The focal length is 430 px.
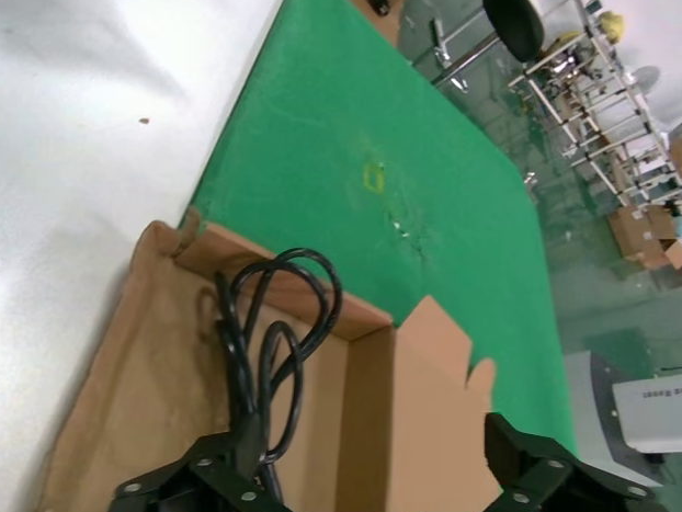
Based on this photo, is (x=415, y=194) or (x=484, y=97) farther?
(x=484, y=97)

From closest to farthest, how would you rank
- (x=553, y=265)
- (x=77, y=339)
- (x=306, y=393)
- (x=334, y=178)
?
(x=77, y=339), (x=306, y=393), (x=334, y=178), (x=553, y=265)

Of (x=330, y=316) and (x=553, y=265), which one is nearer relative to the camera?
(x=330, y=316)

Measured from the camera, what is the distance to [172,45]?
0.39m

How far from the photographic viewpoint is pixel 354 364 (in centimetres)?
37.2

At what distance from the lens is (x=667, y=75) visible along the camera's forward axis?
4254 millimetres

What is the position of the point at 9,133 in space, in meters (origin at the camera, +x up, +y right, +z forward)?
(0.079, -0.212, 0.273)

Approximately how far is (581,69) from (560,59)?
218 mm

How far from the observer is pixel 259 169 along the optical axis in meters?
0.39

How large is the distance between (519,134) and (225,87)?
3.81 metres

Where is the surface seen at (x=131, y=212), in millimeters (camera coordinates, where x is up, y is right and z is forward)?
(31, -150, 305)

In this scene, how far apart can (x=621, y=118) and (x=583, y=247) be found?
1628 mm

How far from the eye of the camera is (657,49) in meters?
4.10

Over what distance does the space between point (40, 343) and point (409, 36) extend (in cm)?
305.8

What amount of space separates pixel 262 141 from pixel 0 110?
0.646ft

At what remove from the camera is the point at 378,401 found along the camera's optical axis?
33.7cm

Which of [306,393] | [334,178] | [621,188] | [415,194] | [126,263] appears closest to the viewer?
[126,263]

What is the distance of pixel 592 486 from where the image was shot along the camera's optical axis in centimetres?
10.6

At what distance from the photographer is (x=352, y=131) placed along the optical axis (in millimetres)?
519

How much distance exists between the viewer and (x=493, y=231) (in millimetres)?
679

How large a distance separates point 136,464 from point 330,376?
16.1cm

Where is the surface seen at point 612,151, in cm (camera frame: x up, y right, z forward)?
(116.3, 302.5, 474.2)

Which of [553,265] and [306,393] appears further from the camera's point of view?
[553,265]
